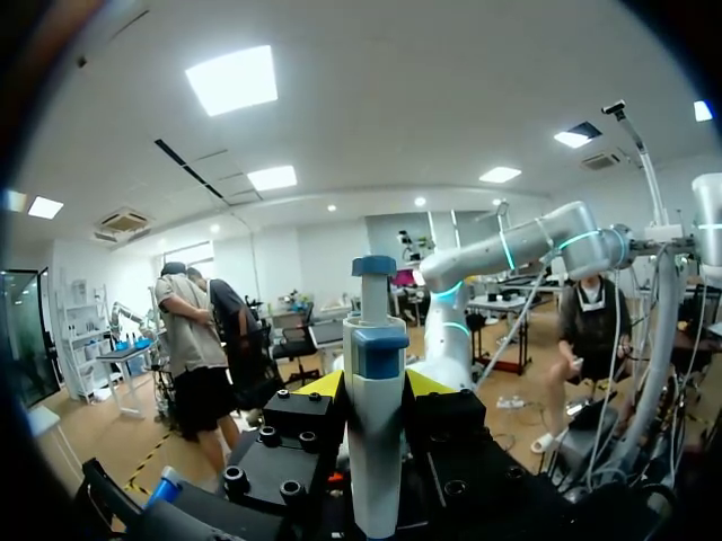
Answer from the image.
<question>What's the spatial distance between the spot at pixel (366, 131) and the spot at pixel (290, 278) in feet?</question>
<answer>About 12 feet, straight-line.</answer>
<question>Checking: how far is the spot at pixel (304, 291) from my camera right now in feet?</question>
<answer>17 feet, roughly.</answer>
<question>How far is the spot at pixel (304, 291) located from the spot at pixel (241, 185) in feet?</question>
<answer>About 9 feet, straight-line.</answer>
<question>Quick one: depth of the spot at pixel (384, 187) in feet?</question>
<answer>About 13 feet.</answer>
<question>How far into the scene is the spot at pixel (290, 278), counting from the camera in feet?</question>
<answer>Roughly 16 feet from the viewpoint.</answer>
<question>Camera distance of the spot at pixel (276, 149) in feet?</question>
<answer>Close to 7 feet.</answer>
